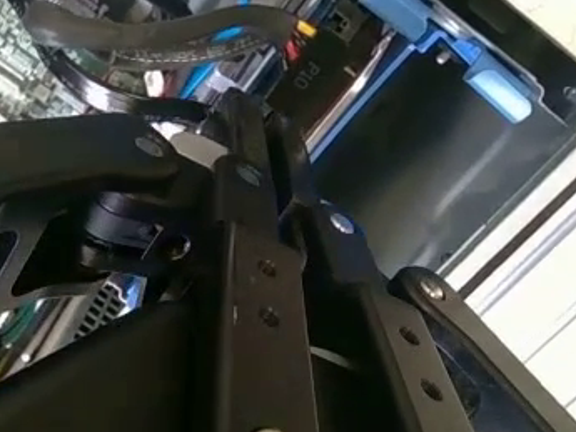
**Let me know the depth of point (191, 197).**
roughly 0.113 m

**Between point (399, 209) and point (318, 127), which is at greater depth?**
point (399, 209)

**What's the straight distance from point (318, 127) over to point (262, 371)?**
roughly 0.104 m

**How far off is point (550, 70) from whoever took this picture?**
roughly 0.156 m

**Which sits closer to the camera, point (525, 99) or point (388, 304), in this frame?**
point (388, 304)

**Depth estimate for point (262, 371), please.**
roughly 0.077 m

